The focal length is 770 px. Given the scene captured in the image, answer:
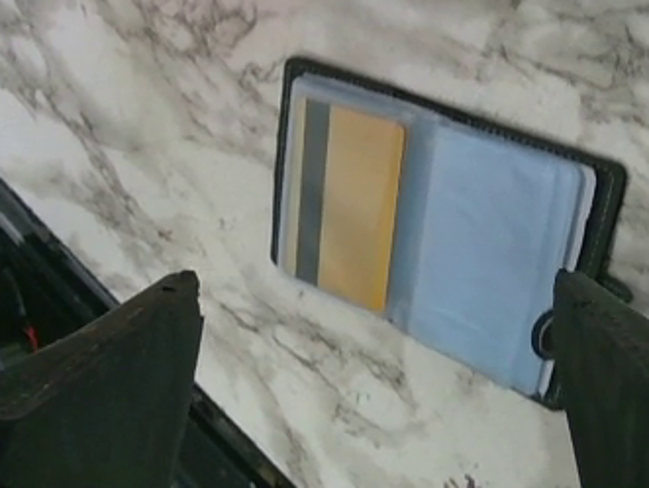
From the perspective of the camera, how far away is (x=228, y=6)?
1.194 ft

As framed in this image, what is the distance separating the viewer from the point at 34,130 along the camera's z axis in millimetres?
526

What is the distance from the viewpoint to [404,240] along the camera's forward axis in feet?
1.036

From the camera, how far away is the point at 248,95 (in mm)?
373

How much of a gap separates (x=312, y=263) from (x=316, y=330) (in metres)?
0.050

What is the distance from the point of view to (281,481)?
451mm

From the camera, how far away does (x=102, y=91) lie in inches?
17.97

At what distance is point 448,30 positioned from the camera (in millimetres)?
285

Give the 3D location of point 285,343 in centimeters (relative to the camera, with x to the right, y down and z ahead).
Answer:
(-1.9, 5.1, 40.7)

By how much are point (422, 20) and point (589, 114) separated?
0.077m

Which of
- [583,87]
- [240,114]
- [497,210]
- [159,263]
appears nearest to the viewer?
[583,87]

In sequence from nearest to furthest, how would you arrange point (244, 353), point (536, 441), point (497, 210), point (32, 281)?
1. point (497, 210)
2. point (536, 441)
3. point (244, 353)
4. point (32, 281)

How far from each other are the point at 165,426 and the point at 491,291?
0.188 m

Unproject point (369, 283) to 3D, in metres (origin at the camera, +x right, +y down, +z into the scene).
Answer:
(0.020, 0.017, 0.333)

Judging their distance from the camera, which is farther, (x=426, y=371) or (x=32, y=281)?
(x=32, y=281)

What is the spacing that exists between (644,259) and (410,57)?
0.389 ft

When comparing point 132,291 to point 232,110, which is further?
point 132,291

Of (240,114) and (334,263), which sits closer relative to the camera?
(334,263)

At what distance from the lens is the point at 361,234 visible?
1.074ft

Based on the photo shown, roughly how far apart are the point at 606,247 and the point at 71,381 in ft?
0.699

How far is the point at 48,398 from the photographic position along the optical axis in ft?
0.300

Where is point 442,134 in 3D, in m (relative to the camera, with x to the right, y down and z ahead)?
(0.045, -0.042, 0.290)

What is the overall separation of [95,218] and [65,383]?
424 mm
